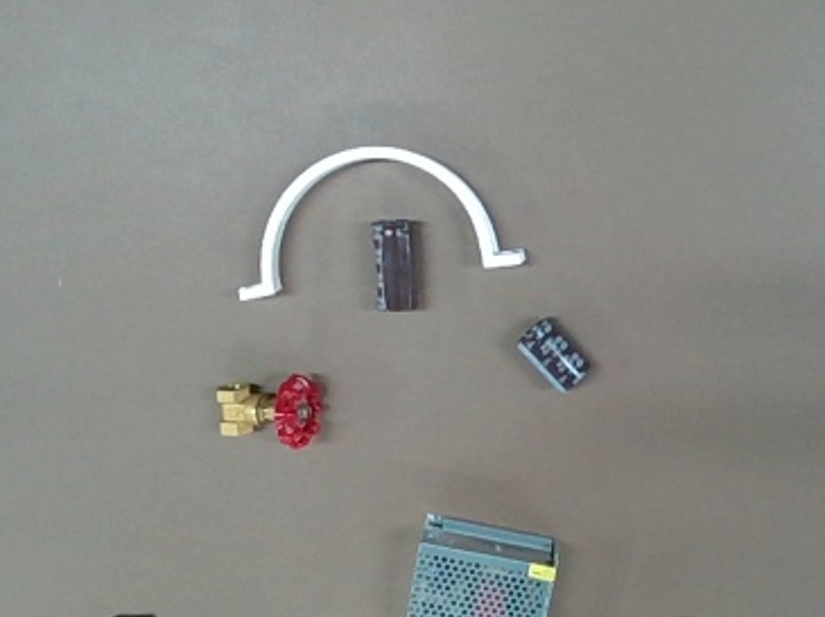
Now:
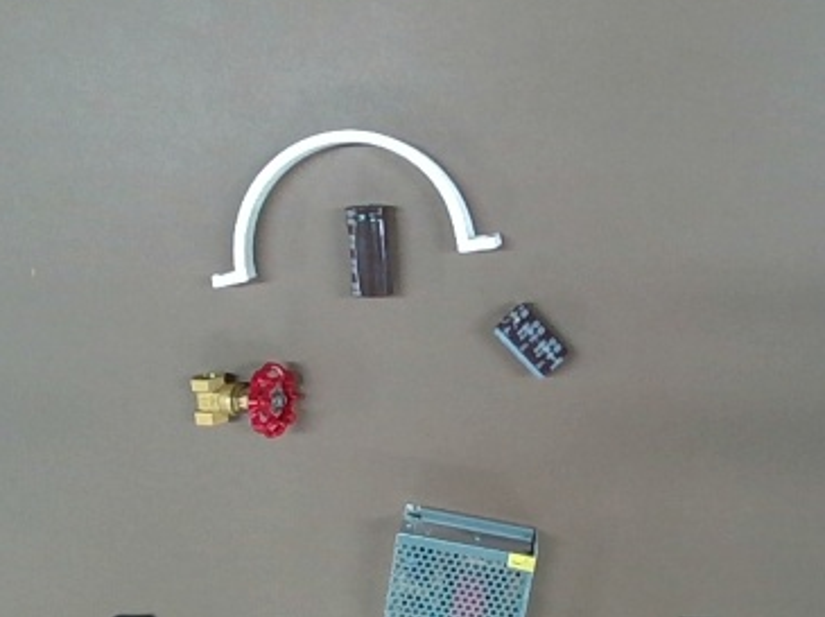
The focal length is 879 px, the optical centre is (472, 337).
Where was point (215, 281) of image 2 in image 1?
[242, 293]
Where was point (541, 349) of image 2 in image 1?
[563, 363]
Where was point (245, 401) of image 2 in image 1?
[270, 412]
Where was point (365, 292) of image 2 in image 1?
[390, 306]
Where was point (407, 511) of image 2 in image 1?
[429, 521]
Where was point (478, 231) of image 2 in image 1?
[502, 247]
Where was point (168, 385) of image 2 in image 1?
[192, 395]
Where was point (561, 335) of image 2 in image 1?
[584, 350]
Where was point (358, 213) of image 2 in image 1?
[384, 228]
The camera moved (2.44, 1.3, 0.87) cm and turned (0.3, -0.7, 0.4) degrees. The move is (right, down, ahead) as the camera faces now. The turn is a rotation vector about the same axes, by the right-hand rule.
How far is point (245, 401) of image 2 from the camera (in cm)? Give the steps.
Match in image 1: (270, 412)
Lens distortion: small
Without the rotation = (270, 412) rotated by (-0.3, 0.7, -0.4) degrees = (282, 418)
Parallax in x = 282 − 245 = 37 px
Pixels from centre = 282 − 472 = -190 px
Depth = (focal length × move right − pixels from centre × move ahead) / parallax = (879 × 2.44 − (-190) × 0.87) / 37 = (2144.76 − (-165.3)) / 37 = 2310.06 / 37 = 62.4 cm
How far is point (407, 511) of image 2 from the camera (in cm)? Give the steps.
Match in image 1: (429, 521)
Lens distortion: small
Without the rotation = (429, 521) rotated by (-0.3, 0.7, -0.4) degrees = (441, 526)
Parallax in x = 441 − 407 = 34 px
Pixels from centre = 441 − 472 = -31 px
Depth = (focal length × move right − pixels from centre × move ahead) / parallax = (879 × 2.44 − (-31) × 0.87) / 34 = (2144.76 − (-26.97)) / 34 = 2171.73 / 34 = 63.9 cm
